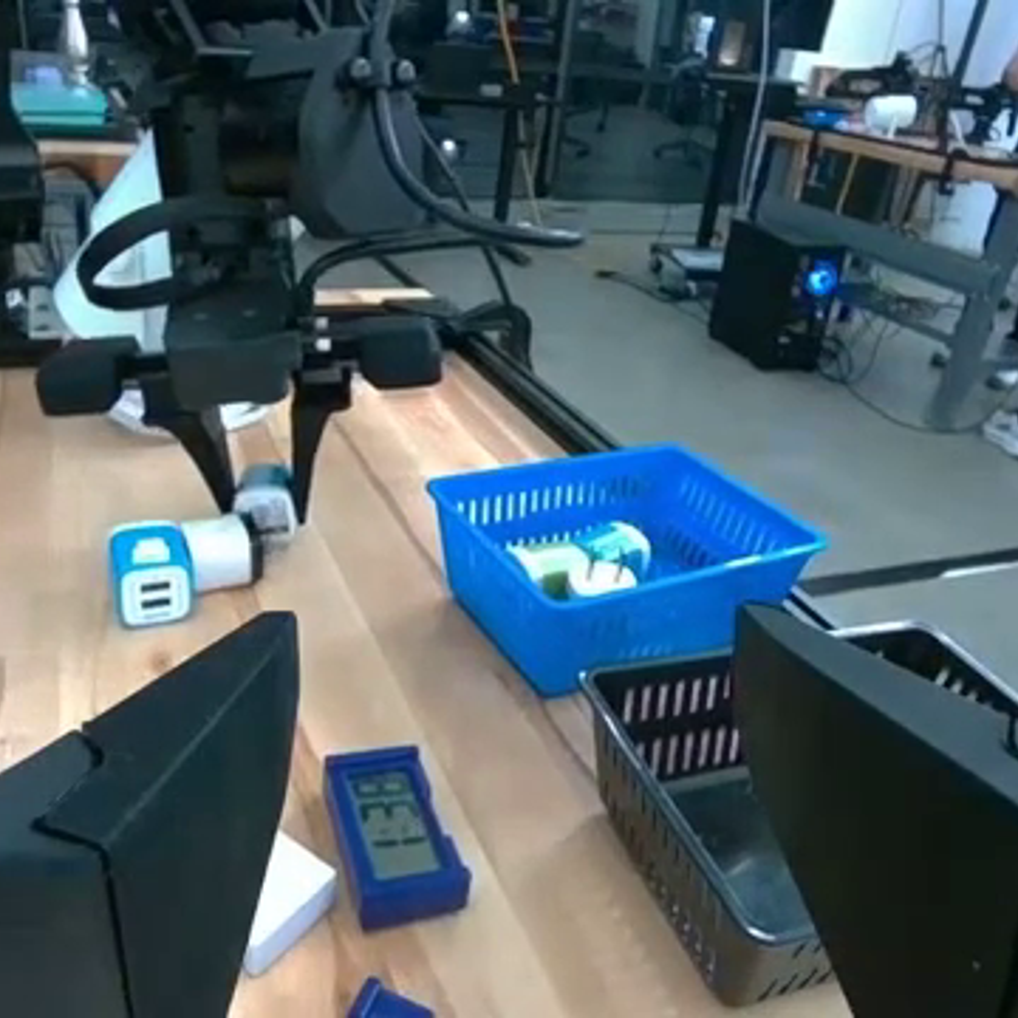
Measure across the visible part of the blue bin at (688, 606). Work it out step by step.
True size ≈ 16.3 cm
Opposite edges: (457, 596), (799, 521)
Size in pixels = sqrt((799 - 457)^2 + (596 - 521)^2) = 350 px
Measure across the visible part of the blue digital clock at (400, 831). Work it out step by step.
True size ≈ 3.3 cm
Opposite edges: (341, 846), (437, 822)
Size in pixels = sqrt((437 - 341)^2 + (846 - 822)^2) = 99 px
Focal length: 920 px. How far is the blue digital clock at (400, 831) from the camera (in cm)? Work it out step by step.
Depth = focal length * true size / size in pixels = 920 * 3.3 / 99 = 30.7 cm
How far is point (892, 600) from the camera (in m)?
2.176
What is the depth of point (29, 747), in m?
0.340
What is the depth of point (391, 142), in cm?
35.0
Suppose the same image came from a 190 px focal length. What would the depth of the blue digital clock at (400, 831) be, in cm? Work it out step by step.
Depth = focal length * true size / size in pixels = 190 * 3.3 / 99 = 6.3 cm
